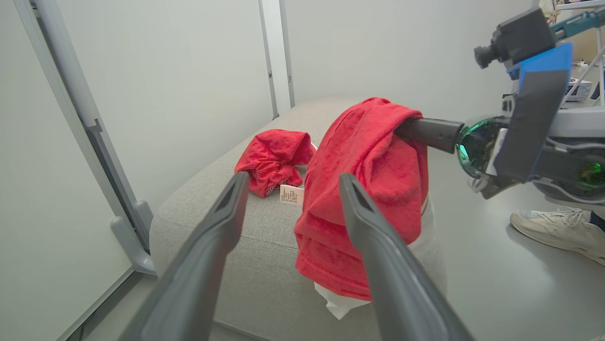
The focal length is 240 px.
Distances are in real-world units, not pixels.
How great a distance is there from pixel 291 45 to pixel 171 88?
0.756 metres

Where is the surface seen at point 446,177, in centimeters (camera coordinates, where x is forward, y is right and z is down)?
(107.0, 66.1, 3.1)

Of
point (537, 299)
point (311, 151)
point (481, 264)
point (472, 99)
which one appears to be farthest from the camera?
point (472, 99)

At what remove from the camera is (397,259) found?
0.064m

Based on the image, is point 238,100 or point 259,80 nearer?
point 238,100

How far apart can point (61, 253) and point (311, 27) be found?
129.5 centimetres

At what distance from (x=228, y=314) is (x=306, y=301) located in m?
0.197

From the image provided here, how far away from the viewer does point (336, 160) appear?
0.216 meters

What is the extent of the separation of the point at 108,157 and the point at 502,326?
1055 millimetres

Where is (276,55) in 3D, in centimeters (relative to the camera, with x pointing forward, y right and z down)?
(132.1, -14.8, -65.8)

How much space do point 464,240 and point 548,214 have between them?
310mm

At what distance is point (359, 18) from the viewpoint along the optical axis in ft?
3.557

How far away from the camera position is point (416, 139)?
7.98 inches

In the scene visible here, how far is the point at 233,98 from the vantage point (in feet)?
3.574

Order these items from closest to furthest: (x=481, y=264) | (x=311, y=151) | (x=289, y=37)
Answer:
(x=311, y=151), (x=481, y=264), (x=289, y=37)

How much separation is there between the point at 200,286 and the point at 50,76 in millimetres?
702

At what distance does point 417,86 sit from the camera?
1156mm

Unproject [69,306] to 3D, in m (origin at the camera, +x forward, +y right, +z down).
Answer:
(0.532, -0.561, 0.329)

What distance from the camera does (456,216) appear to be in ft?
2.822

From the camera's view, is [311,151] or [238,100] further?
[238,100]

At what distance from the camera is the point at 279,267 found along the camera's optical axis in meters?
0.356

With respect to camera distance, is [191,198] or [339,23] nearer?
[191,198]

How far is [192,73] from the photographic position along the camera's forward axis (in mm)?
842
